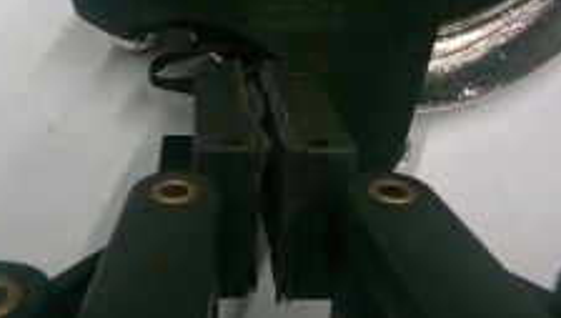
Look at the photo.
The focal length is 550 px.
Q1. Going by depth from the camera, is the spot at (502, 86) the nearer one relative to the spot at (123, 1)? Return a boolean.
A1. False

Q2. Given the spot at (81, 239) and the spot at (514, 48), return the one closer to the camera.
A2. spot at (81, 239)

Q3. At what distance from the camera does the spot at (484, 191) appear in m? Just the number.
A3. 0.120

